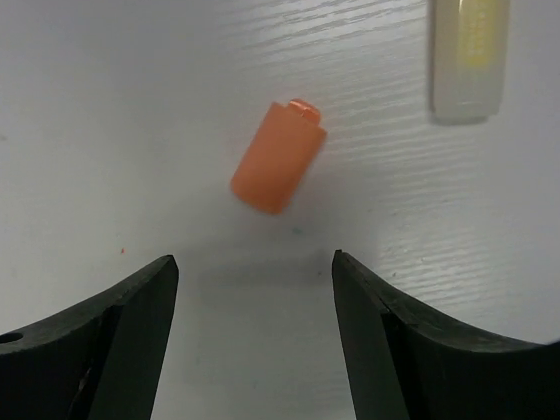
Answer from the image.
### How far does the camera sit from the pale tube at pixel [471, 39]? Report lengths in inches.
5.6 in.

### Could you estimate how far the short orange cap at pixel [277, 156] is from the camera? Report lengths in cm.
15.5 cm.

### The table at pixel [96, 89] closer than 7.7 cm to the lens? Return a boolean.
False

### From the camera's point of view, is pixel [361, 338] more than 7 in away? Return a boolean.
False

